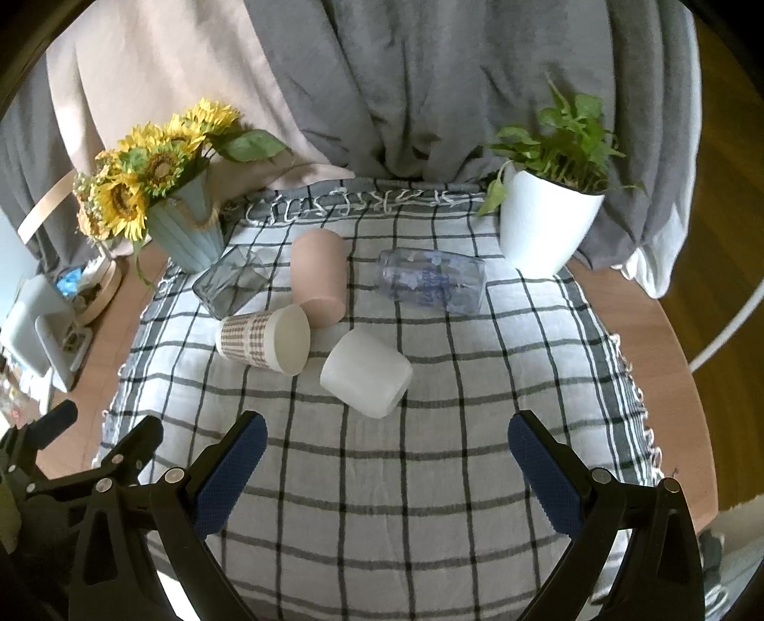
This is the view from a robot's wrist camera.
[request] With the white plant pot seen at (547, 219) as the reference, is the pink cup seen at (319, 251) to its left or right in the image?
[reply] left
[request] The sunflower vase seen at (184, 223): which way does the pink cup seen at (319, 251) have to move to get there, right or left?
[reply] left
[request] To get to the checkered paper cup seen at (271, 339), must the white plant pot seen at (547, 219) move right or left in the picture?
[reply] left
[request] Locate the white plant pot seen at (547, 219) first; is the frosted white cup seen at (364, 371) on its left or right side in the image?
[reply] left
[request] quick one: in the image, would the checkered paper cup seen at (271, 339) go down or up to get to the white plant pot seen at (547, 219)?
[reply] up
[request] Picture-wise, does getting the sunflower vase to the checkered paper cup seen at (271, 339) require moving it down or up?
[reply] down
[request] In the robot's view, is the pink cup seen at (319, 251) narrower than 3 centimetres? True or false?
[reply] false
